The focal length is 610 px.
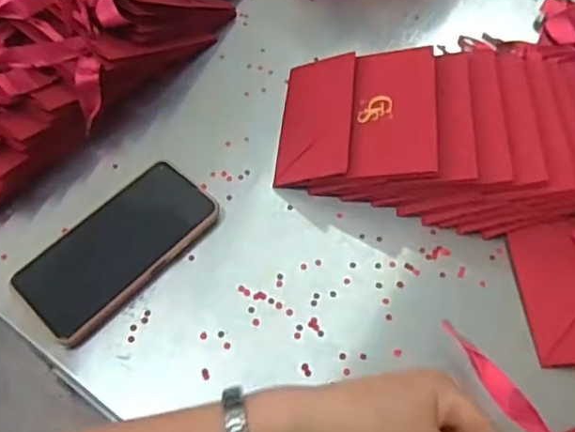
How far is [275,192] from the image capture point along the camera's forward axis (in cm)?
53.4

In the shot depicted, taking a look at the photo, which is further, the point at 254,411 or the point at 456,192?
the point at 456,192

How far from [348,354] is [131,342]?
0.162 m

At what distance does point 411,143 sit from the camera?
509 millimetres

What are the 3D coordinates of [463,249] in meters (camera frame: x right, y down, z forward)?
(0.143, 0.026, 0.512)

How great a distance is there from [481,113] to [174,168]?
0.267 metres

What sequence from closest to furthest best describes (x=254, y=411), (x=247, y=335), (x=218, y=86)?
(x=254, y=411) < (x=247, y=335) < (x=218, y=86)

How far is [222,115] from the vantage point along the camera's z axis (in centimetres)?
57.6

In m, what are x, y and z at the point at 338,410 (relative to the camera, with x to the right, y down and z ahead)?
(0.028, 0.109, 0.359)

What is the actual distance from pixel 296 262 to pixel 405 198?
0.106 m

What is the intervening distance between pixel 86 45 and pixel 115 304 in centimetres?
23.5

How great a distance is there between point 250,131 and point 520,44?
29.9cm

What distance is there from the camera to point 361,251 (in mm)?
508

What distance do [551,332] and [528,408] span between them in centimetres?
7.8

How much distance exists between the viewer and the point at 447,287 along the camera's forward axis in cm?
49.7

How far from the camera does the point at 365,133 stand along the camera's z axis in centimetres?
52.5

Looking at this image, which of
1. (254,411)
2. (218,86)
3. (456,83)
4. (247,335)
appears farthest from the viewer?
(218,86)

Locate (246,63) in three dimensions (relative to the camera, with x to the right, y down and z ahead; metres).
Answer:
(-0.042, -0.156, 0.608)

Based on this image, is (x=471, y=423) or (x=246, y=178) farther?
(x=246, y=178)

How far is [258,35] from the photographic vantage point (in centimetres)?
62.8

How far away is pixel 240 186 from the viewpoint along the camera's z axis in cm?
53.5

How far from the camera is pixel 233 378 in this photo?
45.5 centimetres

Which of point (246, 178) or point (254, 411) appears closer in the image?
point (254, 411)
